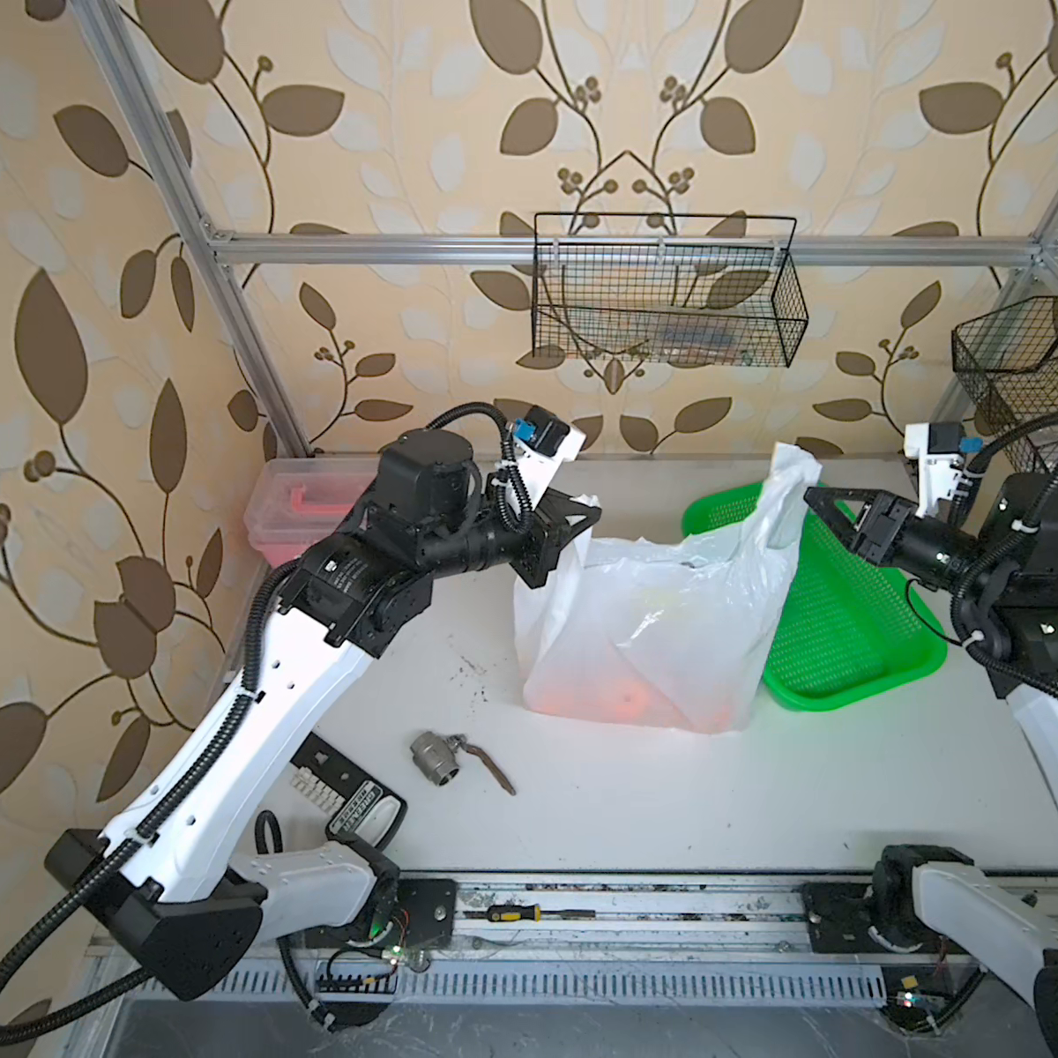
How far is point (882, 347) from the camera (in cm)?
108.6
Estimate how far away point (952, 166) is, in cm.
86.8
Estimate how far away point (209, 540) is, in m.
0.982
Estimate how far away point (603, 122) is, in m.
0.828
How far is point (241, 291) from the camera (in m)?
1.012
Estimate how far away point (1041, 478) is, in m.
0.532
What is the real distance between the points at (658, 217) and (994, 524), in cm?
62.9
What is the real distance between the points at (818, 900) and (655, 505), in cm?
57.1
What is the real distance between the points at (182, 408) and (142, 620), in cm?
29.7
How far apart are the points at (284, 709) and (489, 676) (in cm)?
55.0
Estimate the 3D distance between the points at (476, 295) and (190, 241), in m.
0.405
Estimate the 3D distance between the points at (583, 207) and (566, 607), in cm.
57.8
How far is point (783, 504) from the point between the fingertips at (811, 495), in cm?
3.0
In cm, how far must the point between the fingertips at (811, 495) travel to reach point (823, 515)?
4.2
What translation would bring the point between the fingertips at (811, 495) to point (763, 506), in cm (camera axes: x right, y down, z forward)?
-4.6, 1.2, 1.6
